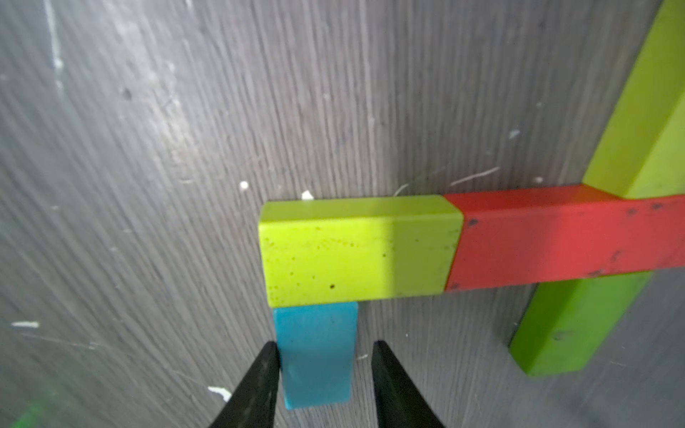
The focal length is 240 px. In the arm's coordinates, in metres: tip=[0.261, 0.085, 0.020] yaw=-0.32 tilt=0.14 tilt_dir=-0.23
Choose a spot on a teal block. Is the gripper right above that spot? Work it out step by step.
Teal block: pixel (315, 356)
Going straight down, the gripper lands at: (331, 352)
Error right in the image ≈ -0.006 m
Error up in the image ≈ 0.005 m
Image right, in the arm's axes = (cos(yaw), sin(yaw)) = (cos(-0.32), sin(-0.32)) = (0.949, -0.315)
Image up, in the arm's axes = (-sin(yaw), cos(yaw)) = (0.315, 0.949)
Move = error right × image right + error up × image up = -0.006 × (0.949, -0.315) + 0.005 × (0.315, 0.949) = (-0.004, 0.007) m
Target = tip + move = (0.261, 0.085) + (-0.004, 0.007) = (0.257, 0.092) m
Distance to move = √((-0.004)² + 0.007²) = 0.008 m
Lined up (within 0.02 m)? 0.008 < 0.02, so yes
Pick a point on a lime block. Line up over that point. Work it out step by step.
Lime block: pixel (356, 248)
Going straight down, the gripper lands at: (331, 352)
Error right in the image ≈ 0.007 m
Error up in the image ≈ 0.049 m
Image right, in the arm's axes = (cos(yaw), sin(yaw)) = (cos(-0.32), sin(-0.32)) = (0.949, -0.315)
Image up, in the arm's axes = (-sin(yaw), cos(yaw)) = (0.315, 0.949)
Move = error right × image right + error up × image up = 0.007 × (0.949, -0.315) + 0.049 × (0.315, 0.949) = (0.022, 0.044) m
Target = tip + move = (0.261, 0.085) + (0.022, 0.044) = (0.283, 0.129) m
Distance to move = √(0.022² + 0.044²) = 0.049 m
Lined up already (within 0.02 m)? 0.049 ≥ 0.02, so no
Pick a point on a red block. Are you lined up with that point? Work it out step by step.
Red block: pixel (556, 237)
Going straight down, the gripper lands at: (331, 352)
Error right in the image ≈ 0.072 m
Error up in the image ≈ 0.048 m
Image right, in the arm's axes = (cos(yaw), sin(yaw)) = (cos(-0.32), sin(-0.32)) = (0.949, -0.315)
Image up, in the arm's axes = (-sin(yaw), cos(yaw)) = (0.315, 0.949)
Move = error right × image right + error up × image up = 0.072 × (0.949, -0.315) + 0.048 × (0.315, 0.949) = (0.083, 0.023) m
Target = tip + move = (0.261, 0.085) + (0.083, 0.023) = (0.344, 0.108) m
Distance to move = √(0.083² + 0.023²) = 0.086 m
Lined up (within 0.02 m)? 0.086 ≥ 0.02, so no
